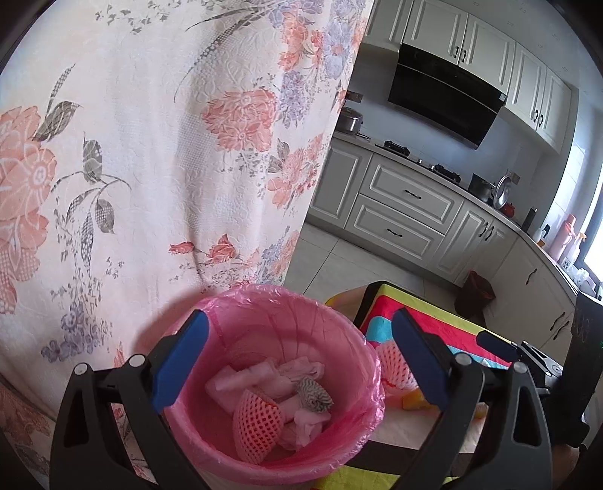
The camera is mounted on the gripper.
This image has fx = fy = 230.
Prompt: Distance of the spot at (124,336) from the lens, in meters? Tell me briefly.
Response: I'd say 0.169 m.

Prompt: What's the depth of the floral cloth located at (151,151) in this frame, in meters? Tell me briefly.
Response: It's 0.142 m away.

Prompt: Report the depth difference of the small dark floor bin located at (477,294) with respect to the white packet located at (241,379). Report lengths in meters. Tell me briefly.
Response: I'd say 0.990 m.

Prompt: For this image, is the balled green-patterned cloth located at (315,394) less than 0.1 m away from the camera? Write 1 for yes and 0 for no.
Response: 0

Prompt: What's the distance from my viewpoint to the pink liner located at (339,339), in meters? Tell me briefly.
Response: It's 0.296 m away.

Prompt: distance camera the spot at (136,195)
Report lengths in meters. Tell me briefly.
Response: Around 0.148 m.

